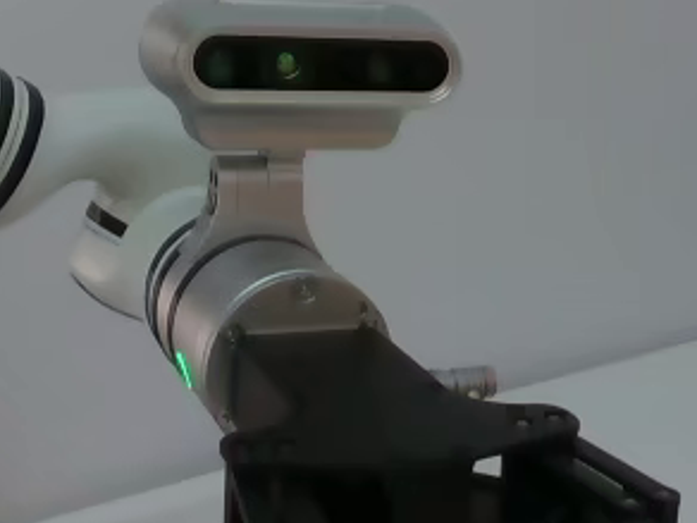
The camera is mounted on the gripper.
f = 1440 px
<question>camera to pixel (x=633, y=290) distance pls
Use centimetres.</question>
<answer>93.7 cm</answer>
<question>For this image, determine the depth of pixel (x=144, y=337). Use centimetres.</question>
<answer>88.6 cm</answer>
<question>Camera-to-pixel (x=445, y=125) range? Use centimetres.</question>
<answer>89.9 cm</answer>
<question>What's the camera's distance to pixel (x=535, y=481)? Use centimetres.</question>
<answer>34.2 cm</answer>
<question>Pixel (x=182, y=419) — depth? Use centimetres.</question>
<answer>89.7 cm</answer>
